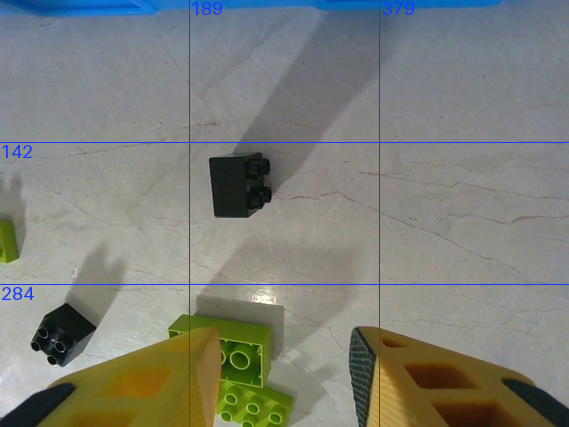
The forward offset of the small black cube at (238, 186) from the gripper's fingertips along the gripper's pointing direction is ten centimetres.
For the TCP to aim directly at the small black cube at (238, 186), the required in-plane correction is two centimetres left and one centimetre up.
